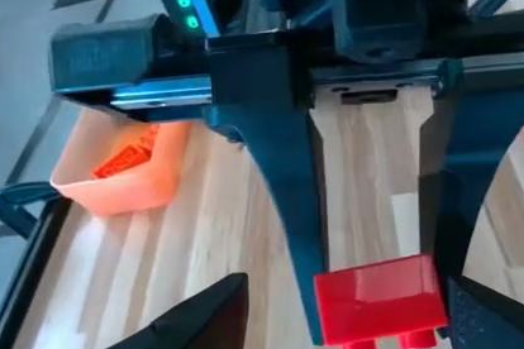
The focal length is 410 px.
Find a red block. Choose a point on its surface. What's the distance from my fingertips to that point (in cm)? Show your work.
Where the fingertips would meet: at (353, 295), depth ≈ 11.0 cm
Red block: at (379, 297), depth ≈ 10.4 cm
Ahead = object depth - fingertip depth = 10.4 - 11.0 = -0.6 cm
Right of the fingertips ≈ 0.6 cm
Down from the fingertips ≈ 0.0 cm
Distance = √(ahead² + right² + down²) = √((-0.6)² + 0.6² + 0.0²) = 0.8 cm
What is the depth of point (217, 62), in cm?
10.5
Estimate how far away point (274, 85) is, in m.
0.104
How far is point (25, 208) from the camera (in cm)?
53.4
